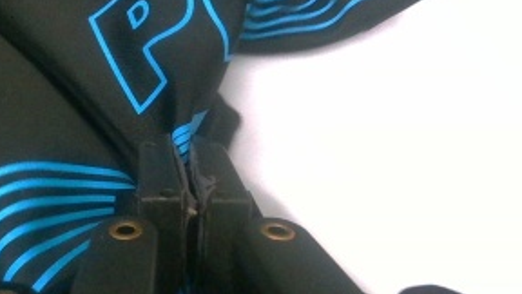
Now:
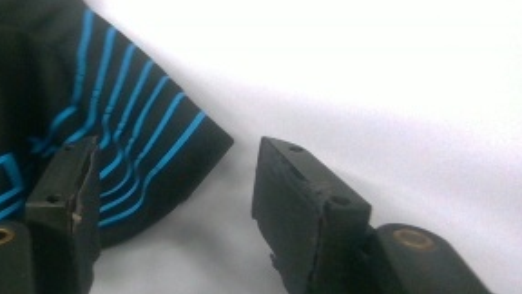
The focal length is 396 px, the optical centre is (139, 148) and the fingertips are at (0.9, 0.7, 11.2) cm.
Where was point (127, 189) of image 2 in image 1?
[319, 7]
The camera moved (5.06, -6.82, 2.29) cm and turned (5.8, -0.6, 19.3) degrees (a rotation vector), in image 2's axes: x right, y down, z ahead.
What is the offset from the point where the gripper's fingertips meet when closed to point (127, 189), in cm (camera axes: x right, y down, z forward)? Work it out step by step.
In image 1: (319, 7)
Lens distortion: small
With the camera's turn undone = (319, 7) rotated by (-5.8, 0.6, -19.3) degrees = (269, 0)
Parallax in y = 0 - 189 = -189 px
Pixels from centre = 0 - 148 = -148 px
Depth = (focal length * move down - pixels from centre * move ahead) / parallax = (396 * (-6.82) - (-148) * 2.29) / (-189) = (-2700.72 - (-338.92)) / (-189) = -2361.8 / (-189) = 12.5 cm
Right of the camera = (x - centre x) * depth / focal length = (127 - 139) * 12.5 / 396 = -0.4 cm
Down from the camera = (y - centre y) * depth / focal length = (189 - 148) * 12.5 / 396 = 1.3 cm
Offset = (right, down, depth) - fingertips = (-0.4, 1.3, 12.5) - (0.9, 0.7, 11.2) = (-1.3, 0.6, 1.3) cm
If I closed now, would that point be between the fingertips? maybe
